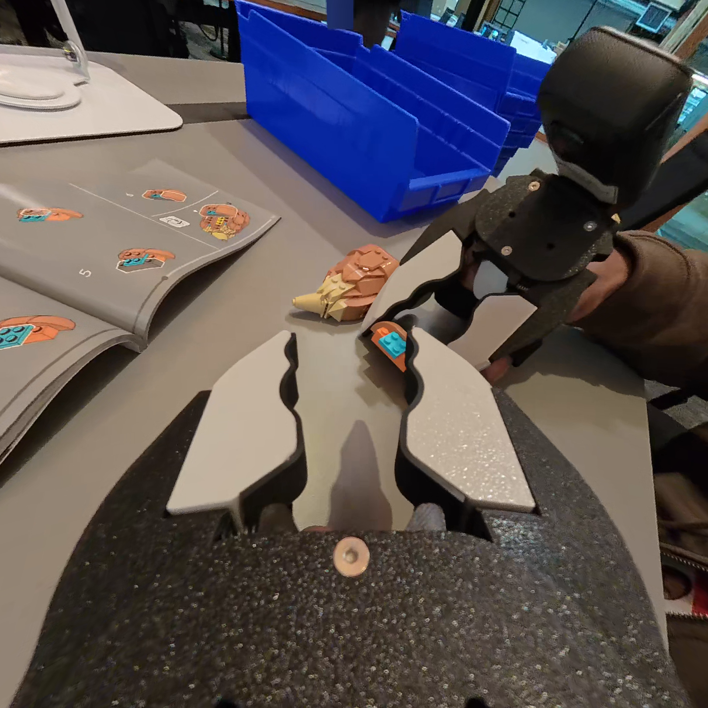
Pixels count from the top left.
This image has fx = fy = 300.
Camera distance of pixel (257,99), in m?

0.378

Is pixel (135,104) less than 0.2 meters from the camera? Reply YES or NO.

NO

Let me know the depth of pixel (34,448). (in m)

0.131

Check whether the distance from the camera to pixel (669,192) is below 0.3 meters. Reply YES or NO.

NO

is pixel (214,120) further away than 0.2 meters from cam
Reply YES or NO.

YES

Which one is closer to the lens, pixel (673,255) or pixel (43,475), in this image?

pixel (43,475)

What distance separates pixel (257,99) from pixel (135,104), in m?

0.137

